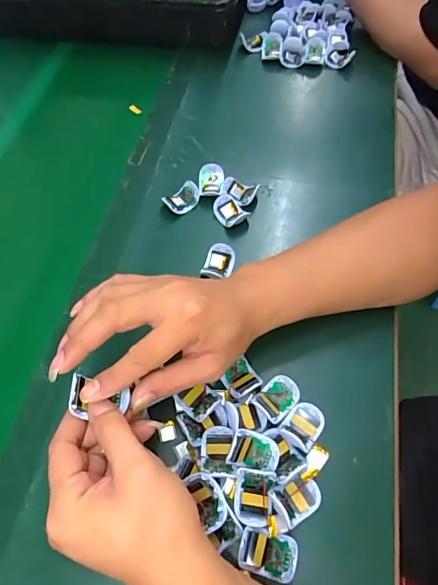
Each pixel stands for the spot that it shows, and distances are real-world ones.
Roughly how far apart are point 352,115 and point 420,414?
0.402m

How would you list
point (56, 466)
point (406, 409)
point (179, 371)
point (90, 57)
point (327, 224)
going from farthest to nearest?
1. point (90, 57)
2. point (406, 409)
3. point (327, 224)
4. point (179, 371)
5. point (56, 466)

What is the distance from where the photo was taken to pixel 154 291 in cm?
30.5

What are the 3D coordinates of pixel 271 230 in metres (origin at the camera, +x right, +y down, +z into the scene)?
(0.060, -0.071, 0.480)

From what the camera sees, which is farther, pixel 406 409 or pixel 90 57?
pixel 90 57

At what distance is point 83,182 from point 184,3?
1.310 feet

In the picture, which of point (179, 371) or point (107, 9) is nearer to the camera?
point (179, 371)

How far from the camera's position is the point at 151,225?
49.2cm

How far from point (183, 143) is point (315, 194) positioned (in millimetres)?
188

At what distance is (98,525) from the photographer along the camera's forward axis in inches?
9.26

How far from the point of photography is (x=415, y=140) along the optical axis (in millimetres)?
764

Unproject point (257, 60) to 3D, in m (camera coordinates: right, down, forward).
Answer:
(0.059, -0.359, 0.645)

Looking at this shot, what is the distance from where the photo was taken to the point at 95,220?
2.998 ft

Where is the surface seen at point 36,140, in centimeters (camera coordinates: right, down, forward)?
(-34.8, -29.0, 78.4)

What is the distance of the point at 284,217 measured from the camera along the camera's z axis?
0.487 metres

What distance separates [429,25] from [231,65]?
27.7 centimetres

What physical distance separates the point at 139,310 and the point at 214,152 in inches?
12.92

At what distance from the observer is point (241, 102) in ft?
1.973

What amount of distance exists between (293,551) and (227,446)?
0.089 m

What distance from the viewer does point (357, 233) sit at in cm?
39.6

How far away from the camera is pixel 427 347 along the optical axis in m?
1.223

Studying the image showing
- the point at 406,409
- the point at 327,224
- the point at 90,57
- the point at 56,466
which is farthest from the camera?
the point at 90,57
